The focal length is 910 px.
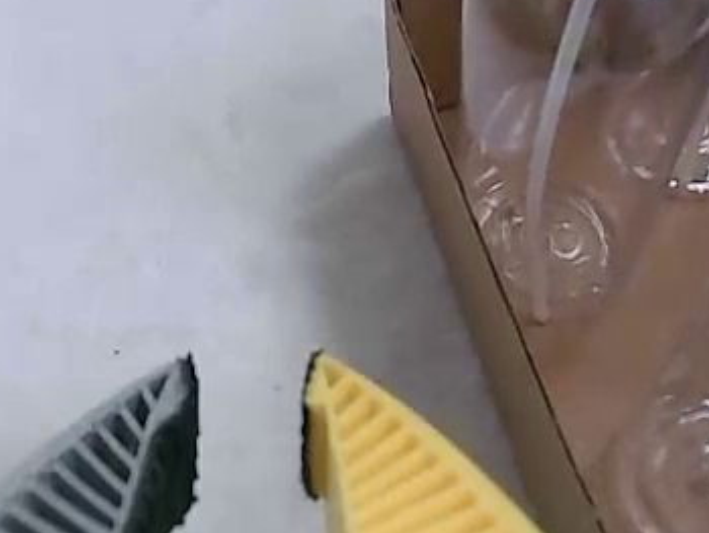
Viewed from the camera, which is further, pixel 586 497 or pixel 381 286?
pixel 381 286

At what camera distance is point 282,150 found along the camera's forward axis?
0.249 metres

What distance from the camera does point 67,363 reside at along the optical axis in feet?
0.710

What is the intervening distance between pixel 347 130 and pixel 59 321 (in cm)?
9.3

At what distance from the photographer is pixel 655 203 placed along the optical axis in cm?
22.3

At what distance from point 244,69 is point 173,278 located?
0.073 metres

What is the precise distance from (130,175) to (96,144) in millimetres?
16

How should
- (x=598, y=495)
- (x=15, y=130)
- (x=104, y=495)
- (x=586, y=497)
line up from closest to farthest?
(x=104, y=495)
(x=586, y=497)
(x=598, y=495)
(x=15, y=130)

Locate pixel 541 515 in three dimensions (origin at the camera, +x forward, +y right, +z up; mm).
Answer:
(187, 37, -49)

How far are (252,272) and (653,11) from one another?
0.120 metres

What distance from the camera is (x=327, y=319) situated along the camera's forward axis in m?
0.220

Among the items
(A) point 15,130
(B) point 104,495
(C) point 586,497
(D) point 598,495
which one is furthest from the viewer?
(A) point 15,130

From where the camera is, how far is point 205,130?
10.01 inches

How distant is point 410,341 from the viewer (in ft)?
0.712

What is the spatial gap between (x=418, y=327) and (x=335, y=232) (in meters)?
0.034

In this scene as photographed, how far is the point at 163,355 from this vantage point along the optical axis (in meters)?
0.217

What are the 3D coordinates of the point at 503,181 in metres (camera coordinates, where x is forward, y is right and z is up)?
(0.218, 0.035, 0.020)

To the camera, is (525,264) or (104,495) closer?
(104,495)

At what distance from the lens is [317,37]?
10.71 inches

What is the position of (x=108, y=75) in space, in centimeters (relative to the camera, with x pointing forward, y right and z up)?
(26.8, -7.4, 5.7)

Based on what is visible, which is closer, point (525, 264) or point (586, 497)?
point (586, 497)

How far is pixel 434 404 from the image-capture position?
0.684 feet

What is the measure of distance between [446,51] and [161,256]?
8.9 centimetres
